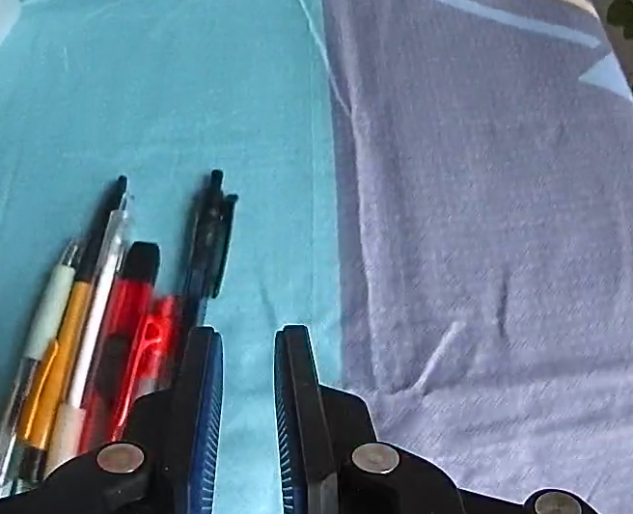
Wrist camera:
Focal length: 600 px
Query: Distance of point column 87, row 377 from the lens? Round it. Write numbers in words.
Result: Twenty centimetres.
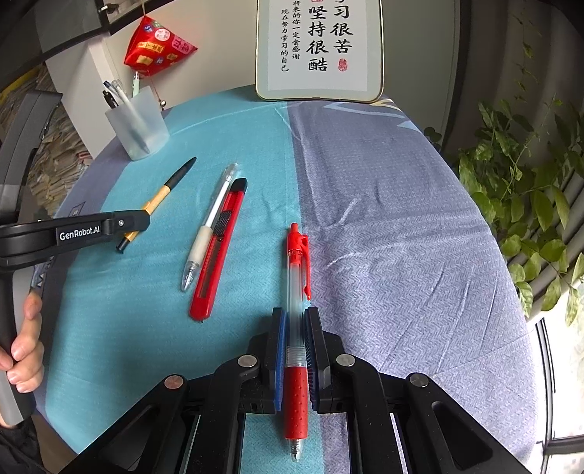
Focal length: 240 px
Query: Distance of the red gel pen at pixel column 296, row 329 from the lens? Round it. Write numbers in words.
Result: Eleven centimetres.
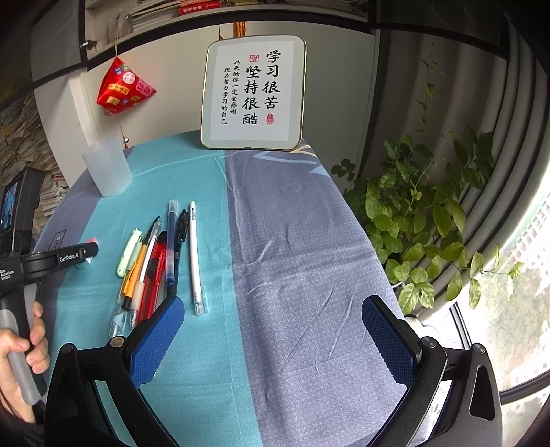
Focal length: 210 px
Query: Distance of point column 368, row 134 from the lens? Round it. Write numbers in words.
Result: Seventy-six centimetres.
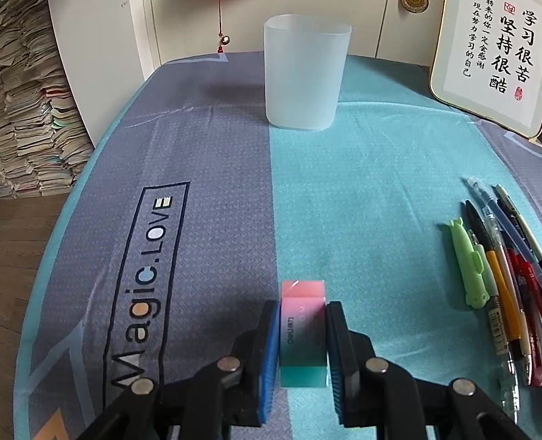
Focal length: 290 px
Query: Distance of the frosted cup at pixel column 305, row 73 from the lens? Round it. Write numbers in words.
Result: Twenty-one centimetres.
